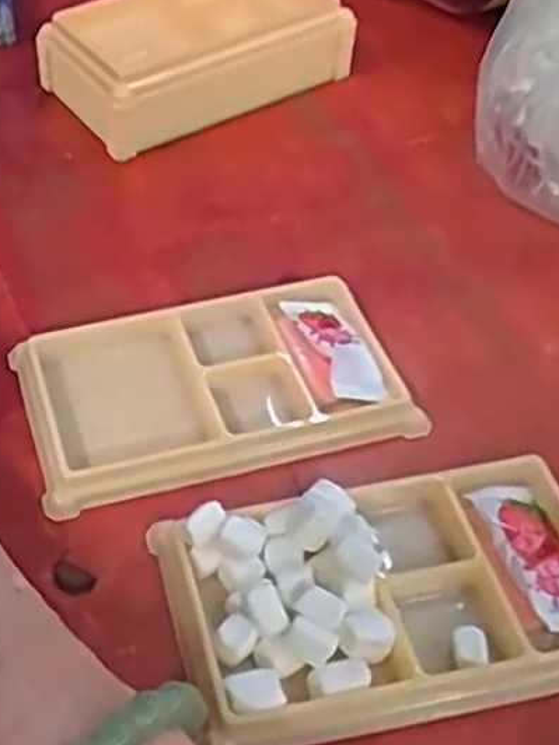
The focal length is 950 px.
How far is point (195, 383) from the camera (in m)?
0.342
